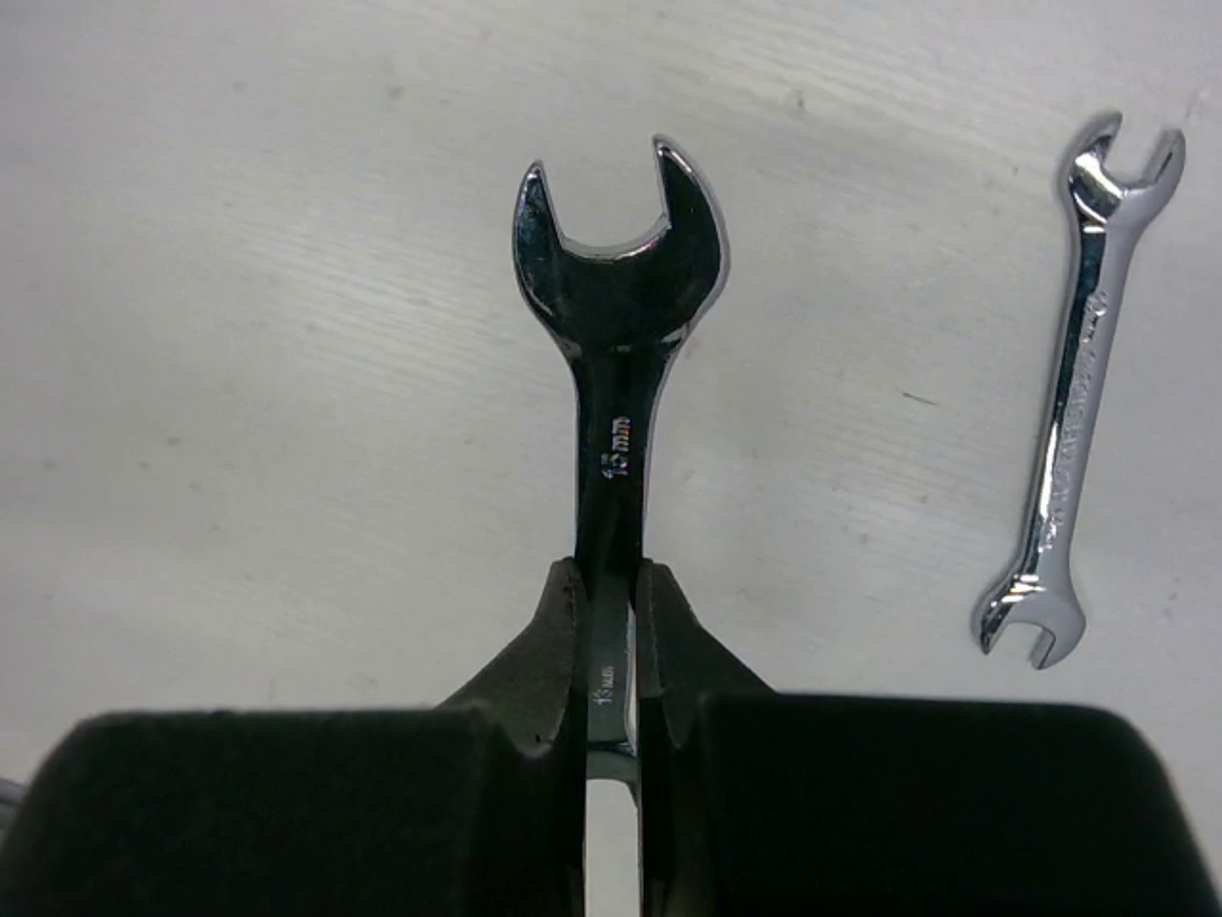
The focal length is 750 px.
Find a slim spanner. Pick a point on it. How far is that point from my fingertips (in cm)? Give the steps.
Where the fingertips would meet: pixel (610, 582), depth ≈ 14.9 cm
Slim spanner: pixel (1114, 211), depth ≈ 17.6 cm
Ahead = object depth − fingertip depth = 17.6 − 14.9 = 2.7 cm
Right of the fingertips ≈ 11.9 cm
Down from the fingertips ≈ -8.3 cm
Distance = √(ahead² + right² + down²) = √(2.7² + 11.9² + (-8.3)²) = 14.8 cm
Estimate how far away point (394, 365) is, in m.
0.219
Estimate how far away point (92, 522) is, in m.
0.256
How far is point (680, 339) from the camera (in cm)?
12.6
